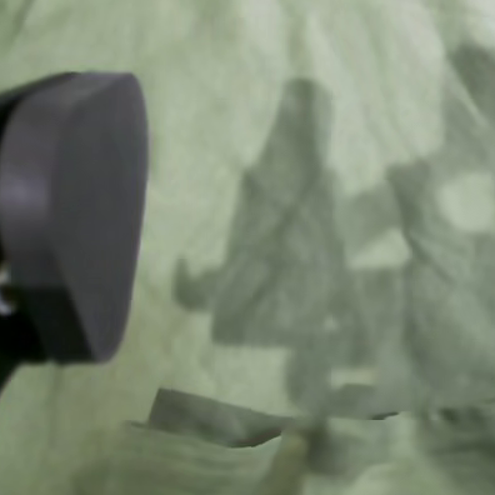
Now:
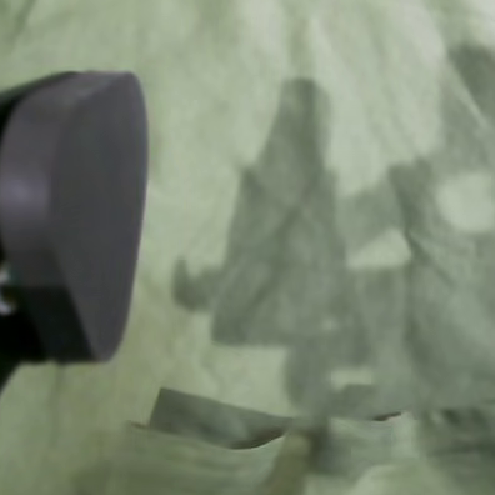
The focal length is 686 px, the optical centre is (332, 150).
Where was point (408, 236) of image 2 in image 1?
[407, 236]
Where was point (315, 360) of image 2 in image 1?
[314, 359]
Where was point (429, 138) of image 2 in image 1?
[427, 137]
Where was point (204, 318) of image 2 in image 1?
[203, 317]
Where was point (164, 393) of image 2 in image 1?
[162, 392]
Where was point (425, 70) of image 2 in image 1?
[423, 69]
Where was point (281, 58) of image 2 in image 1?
[280, 57]
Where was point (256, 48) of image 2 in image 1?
[254, 47]
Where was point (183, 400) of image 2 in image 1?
[181, 399]
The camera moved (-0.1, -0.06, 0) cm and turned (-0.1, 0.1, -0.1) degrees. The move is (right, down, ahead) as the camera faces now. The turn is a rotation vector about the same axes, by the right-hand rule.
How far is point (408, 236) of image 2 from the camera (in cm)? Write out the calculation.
Match in image 1: (407, 236)
Lens distortion: small
Corrected for the turn = (407, 236) rotated by (0.1, -0.1, 0.1) degrees = (406, 235)
Disparity in x = 406 − 408 = -2 px, too small to triangulate
Depth ≈ 22.8 cm
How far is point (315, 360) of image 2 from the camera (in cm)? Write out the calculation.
Match in image 1: (314, 359)
Lens distortion: small
Corrected for the turn = (314, 359) rotated by (0.1, -0.1, 0.1) degrees = (312, 358)
Disparity in x = 312 − 315 = -3 px, too small to triangulate
Depth ≈ 22.1 cm
